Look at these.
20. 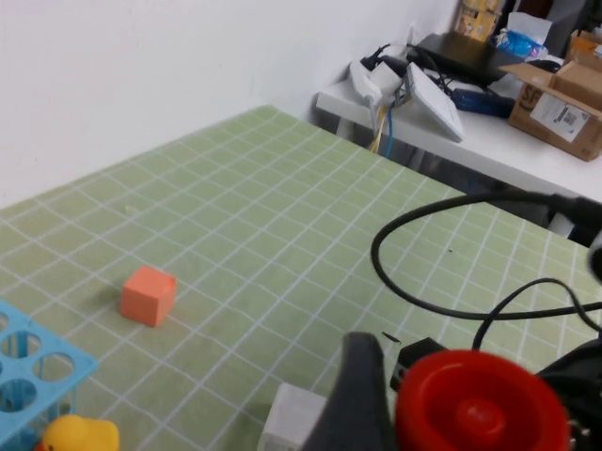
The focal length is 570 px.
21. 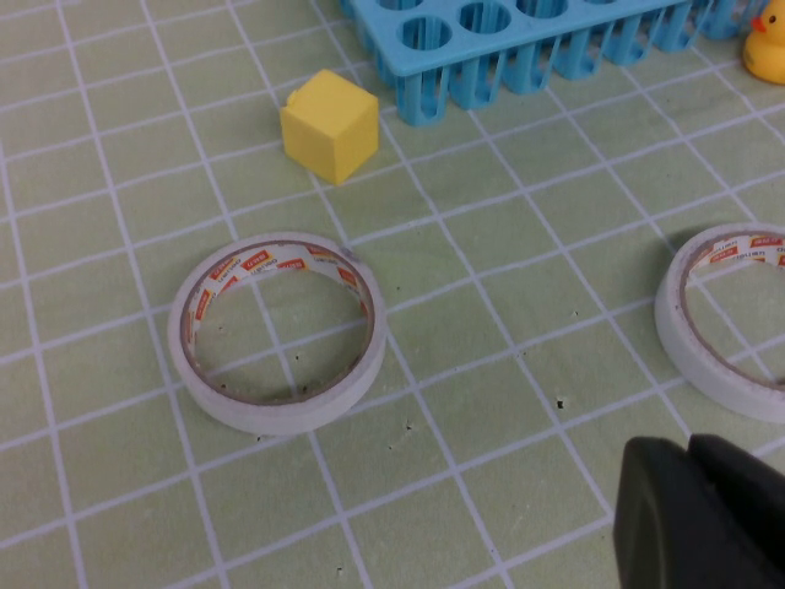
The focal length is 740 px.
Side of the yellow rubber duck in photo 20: left.
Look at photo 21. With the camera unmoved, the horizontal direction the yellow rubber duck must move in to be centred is left.
